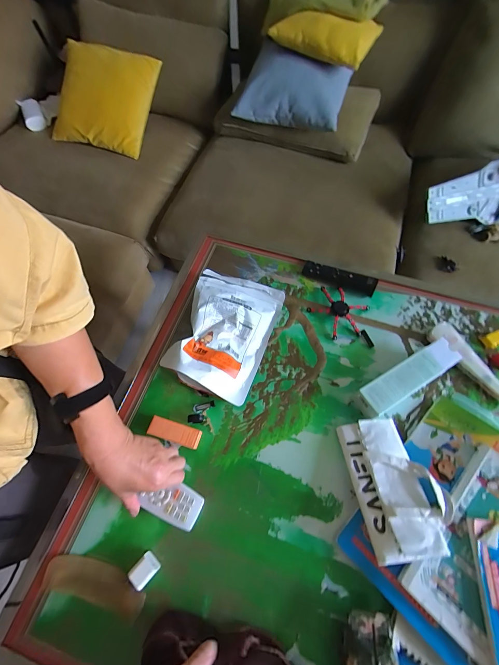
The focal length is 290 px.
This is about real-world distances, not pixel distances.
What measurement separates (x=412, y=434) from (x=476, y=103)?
4.359 feet

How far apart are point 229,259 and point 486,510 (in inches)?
23.96

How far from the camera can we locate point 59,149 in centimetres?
131.3

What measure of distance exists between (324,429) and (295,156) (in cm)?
118.6

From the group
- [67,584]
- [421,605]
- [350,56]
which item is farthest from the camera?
[350,56]

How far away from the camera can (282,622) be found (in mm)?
387

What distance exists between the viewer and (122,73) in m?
1.18

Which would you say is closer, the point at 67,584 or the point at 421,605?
the point at 421,605

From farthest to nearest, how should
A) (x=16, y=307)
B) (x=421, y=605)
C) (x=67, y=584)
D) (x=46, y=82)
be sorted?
(x=46, y=82) → (x=67, y=584) → (x=421, y=605) → (x=16, y=307)

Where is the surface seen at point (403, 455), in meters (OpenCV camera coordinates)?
(0.233, 0.186, 0.436)

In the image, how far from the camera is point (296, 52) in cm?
102.6

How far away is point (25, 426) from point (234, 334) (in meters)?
0.33

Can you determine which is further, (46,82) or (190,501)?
(46,82)

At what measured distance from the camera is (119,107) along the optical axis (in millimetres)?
1192

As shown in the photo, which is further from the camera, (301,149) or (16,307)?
(301,149)

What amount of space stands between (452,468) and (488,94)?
136.2cm

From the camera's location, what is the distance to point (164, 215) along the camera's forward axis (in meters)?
1.23

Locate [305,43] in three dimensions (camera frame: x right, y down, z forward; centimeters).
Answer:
(18.7, -97.0, 96.8)

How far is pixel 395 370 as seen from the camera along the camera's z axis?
0.48m

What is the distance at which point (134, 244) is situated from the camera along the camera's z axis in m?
1.11

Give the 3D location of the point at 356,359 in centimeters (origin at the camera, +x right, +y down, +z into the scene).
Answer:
(20.4, 5.2, 54.8)

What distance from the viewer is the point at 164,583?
0.41 meters

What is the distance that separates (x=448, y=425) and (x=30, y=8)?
86.18 inches
